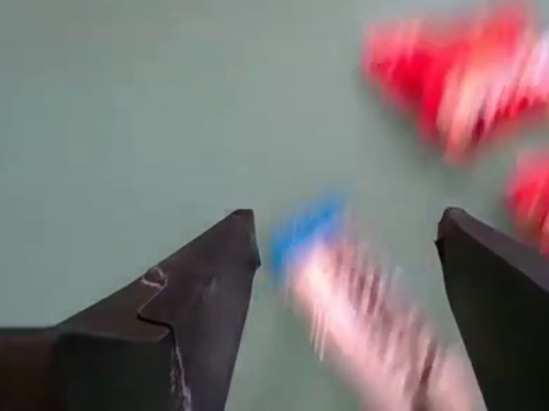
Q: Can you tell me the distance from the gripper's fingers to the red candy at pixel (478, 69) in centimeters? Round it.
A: 12
